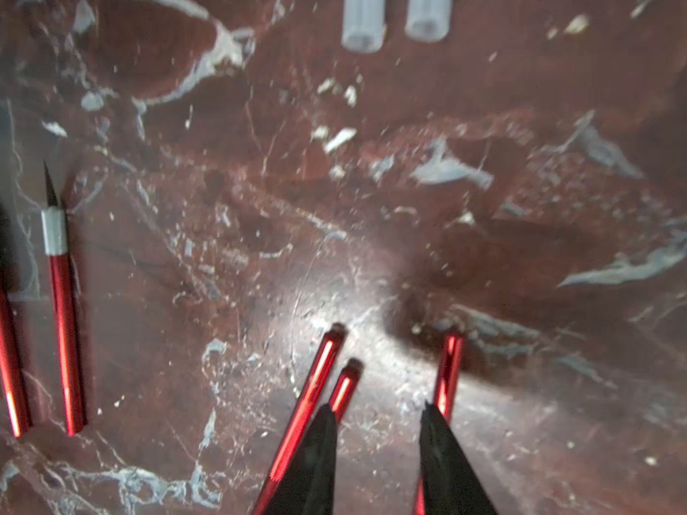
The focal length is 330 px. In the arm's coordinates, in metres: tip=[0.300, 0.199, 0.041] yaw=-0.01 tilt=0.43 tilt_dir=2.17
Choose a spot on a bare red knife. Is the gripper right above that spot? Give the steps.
Bare red knife: at (54, 216)
Going straight down, the gripper lands at: (397, 367)
Error right in the image ≈ -0.172 m
Error up in the image ≈ 0.049 m
Image right, in the arm's axes = (cos(yaw), sin(yaw)) = (cos(-0.01), sin(-0.01)) = (1.000, -0.010)
Image up, in the arm's axes = (-sin(yaw), cos(yaw)) = (0.010, 1.000)
Move = error right · image right + error up · image up = -0.172 · (1.000, -0.010) + 0.049 · (0.010, 1.000) = (-0.172, 0.051) m
Target = tip + move = (0.300, 0.199) + (-0.172, 0.051) = (0.128, 0.250) m
Length of the move = √((-0.172)² + 0.051²) = 0.179 m
Lined up (within 0.02 m)? 0.179 ≥ 0.02, so no
